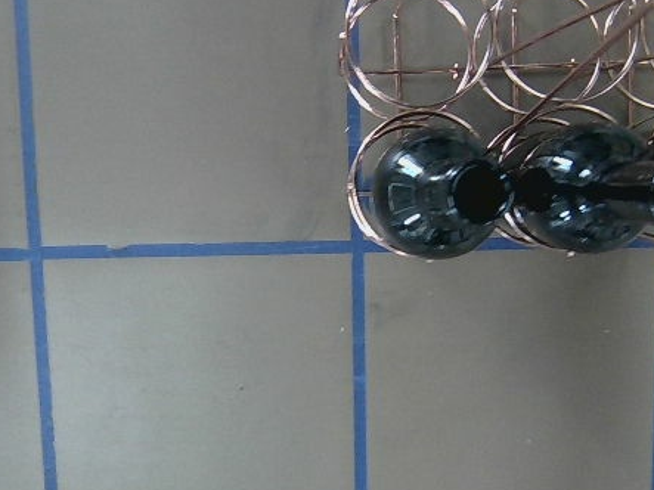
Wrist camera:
is the spot at (350, 418) further away than 70 centimeters from cam -> no
Can you tell how far the spot at (151, 43) is from the camera in centimetres? -> The depth is 51.5 centimeters.
100 centimeters: is the spot at (64, 259) farther than that from the camera? -> no
What's the z-distance of the spot at (329, 323) from the camera in centimetres? -> It's roughly 52.4 centimeters from the lens.
Give me the depth of the spot at (27, 42). In centimetres, please. -> Its depth is about 51.6 centimeters.
90 centimeters — is the spot at (645, 64) closer than that to the camera? -> yes
